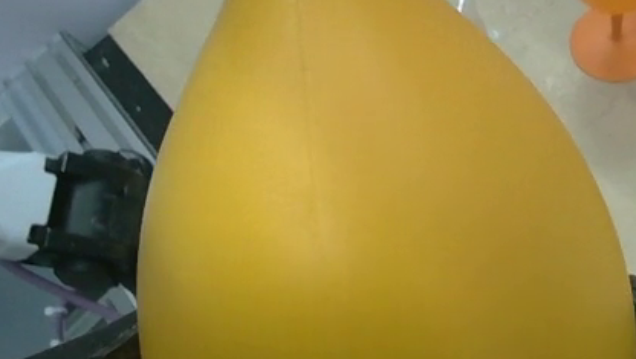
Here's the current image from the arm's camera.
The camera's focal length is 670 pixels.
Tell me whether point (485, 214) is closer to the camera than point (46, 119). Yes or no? Yes
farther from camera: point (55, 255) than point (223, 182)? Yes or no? Yes
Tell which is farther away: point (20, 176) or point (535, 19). point (535, 19)
